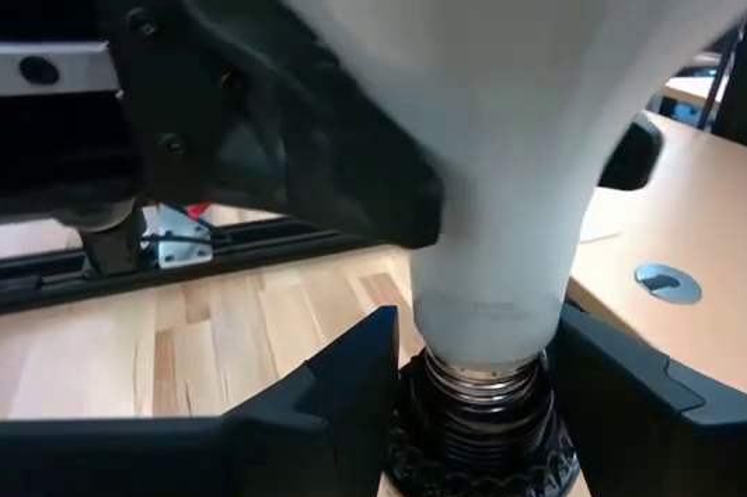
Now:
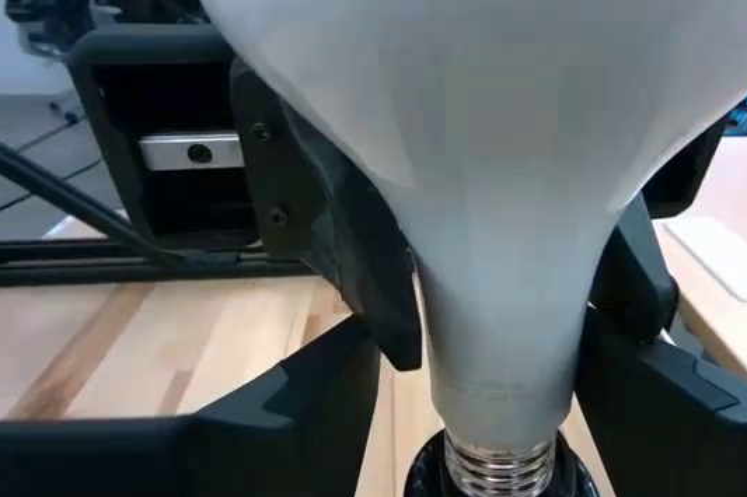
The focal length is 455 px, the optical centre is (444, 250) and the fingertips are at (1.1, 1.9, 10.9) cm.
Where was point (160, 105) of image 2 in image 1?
out of view
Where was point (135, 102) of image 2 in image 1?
out of view
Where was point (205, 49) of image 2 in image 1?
out of view
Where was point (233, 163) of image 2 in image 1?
[95, 85]
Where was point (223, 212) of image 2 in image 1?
[78, 161]
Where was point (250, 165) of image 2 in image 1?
[126, 79]
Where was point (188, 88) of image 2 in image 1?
out of view
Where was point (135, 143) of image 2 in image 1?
out of view
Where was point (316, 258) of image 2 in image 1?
[229, 189]
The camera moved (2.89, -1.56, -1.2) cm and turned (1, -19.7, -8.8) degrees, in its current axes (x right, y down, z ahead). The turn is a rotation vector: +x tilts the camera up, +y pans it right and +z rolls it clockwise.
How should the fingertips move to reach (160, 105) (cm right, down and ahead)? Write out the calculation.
In image 1: out of view, so can't triangulate
Depth by eye: about 12.1 cm
Right of the camera = (x - centre x) * depth / focal length = (160 - 444) * 12.1 / 455 = -7.6 cm
Down from the camera = (y - centre y) * depth / focal length = (105 - 250) * 12.1 / 455 = -3.9 cm
Offset = (right, down, depth) - fingertips = (-7.6, -3.9, 12.1) - (1.1, 1.9, 10.9) = (-8.7, -5.8, 1.2) cm
Between the fingers? no
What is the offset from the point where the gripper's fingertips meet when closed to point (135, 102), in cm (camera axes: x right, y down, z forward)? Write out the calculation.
In image 1: out of view, so can't triangulate
Depth by eye: about 11.7 cm
Right of the camera: about -8.1 cm
Down from the camera: about -3.9 cm
Offset = (right, down, depth) - fingertips = (-8.1, -3.9, 11.7) - (1.1, 1.9, 10.9) = (-9.2, -5.8, 0.8) cm
Between the fingers? no
